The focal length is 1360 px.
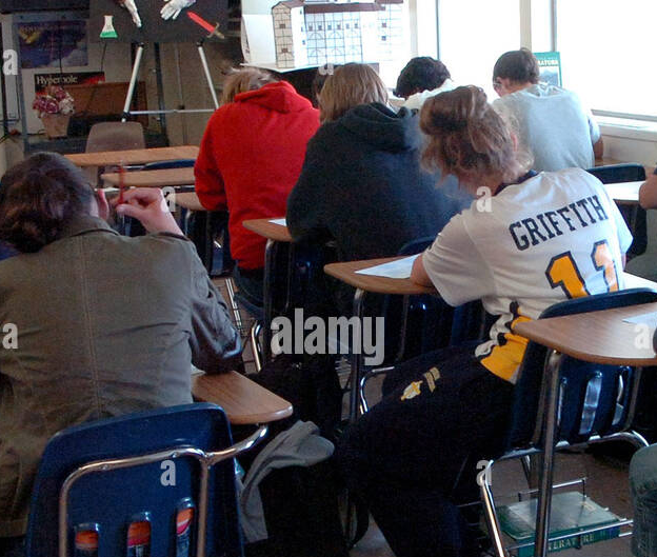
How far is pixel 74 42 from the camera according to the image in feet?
27.8

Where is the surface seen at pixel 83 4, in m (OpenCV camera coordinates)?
(-1.44, -1.60, 8.14)

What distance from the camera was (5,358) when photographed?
90.1 inches

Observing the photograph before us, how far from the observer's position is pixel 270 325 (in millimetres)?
4451

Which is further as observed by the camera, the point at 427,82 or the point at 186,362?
the point at 427,82

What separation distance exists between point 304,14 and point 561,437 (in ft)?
14.8

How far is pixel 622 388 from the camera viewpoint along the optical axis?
295 cm

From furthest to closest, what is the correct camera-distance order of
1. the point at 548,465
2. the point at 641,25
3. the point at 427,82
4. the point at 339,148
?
1. the point at 641,25
2. the point at 427,82
3. the point at 339,148
4. the point at 548,465

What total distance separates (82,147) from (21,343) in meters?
6.03

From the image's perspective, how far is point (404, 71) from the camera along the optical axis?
519 centimetres

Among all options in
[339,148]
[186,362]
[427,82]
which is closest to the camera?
[186,362]

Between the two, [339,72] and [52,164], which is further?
[339,72]

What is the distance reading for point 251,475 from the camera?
125 inches

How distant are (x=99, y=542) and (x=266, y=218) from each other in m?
2.59

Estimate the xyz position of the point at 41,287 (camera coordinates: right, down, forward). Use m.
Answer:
(-0.47, 0.02, 2.25)

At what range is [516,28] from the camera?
22.7ft

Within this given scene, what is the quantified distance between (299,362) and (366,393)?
0.71m

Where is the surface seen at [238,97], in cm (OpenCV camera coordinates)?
(-31, -62, 474)

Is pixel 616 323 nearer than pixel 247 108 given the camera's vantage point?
Yes

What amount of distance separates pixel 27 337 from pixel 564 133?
3.21 metres

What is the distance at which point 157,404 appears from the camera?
2.30 meters

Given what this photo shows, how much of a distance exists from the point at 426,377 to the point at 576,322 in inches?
15.2

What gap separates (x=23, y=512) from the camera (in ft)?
7.39
